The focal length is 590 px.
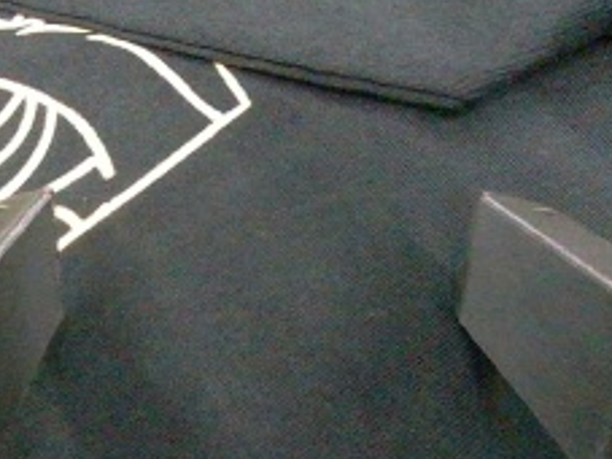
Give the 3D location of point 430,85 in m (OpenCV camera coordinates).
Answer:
(0.024, -0.029, 0.123)

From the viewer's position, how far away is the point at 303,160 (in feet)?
0.396

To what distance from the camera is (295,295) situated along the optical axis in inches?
4.24

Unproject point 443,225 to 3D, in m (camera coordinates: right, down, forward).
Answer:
(0.025, -0.001, 0.117)

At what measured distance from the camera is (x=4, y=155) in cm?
11.5

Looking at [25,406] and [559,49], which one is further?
[559,49]

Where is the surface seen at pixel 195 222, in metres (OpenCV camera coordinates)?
(-0.022, -0.001, 0.112)

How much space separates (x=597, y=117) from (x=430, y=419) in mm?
73

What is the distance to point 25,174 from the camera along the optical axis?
0.113 m

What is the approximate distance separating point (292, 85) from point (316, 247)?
3.9 cm

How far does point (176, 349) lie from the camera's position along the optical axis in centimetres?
10.1

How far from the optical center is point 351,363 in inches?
4.07

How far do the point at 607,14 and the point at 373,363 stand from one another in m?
0.082

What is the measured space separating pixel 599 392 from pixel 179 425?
5.9cm

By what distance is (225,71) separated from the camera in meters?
0.130

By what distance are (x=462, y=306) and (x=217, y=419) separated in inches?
1.82

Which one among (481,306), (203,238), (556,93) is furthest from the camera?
(556,93)

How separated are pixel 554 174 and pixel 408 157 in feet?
0.090

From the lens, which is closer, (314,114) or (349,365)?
(349,365)

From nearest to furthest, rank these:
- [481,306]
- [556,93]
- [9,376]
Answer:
[9,376] → [481,306] → [556,93]

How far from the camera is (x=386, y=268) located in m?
0.112

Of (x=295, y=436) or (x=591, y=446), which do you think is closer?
(x=591, y=446)

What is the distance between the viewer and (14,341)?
2.78 inches
